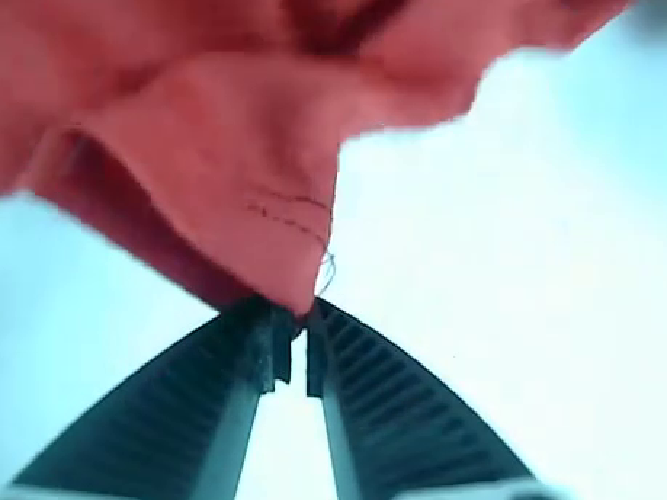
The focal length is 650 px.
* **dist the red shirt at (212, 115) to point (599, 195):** 10.6 centimeters
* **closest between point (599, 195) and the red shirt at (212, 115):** The red shirt at (212, 115)
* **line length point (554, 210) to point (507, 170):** 1.8 centimeters
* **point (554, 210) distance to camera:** 18.1 centimeters
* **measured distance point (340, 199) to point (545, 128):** 5.8 centimeters
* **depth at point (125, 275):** 18.5 centimeters
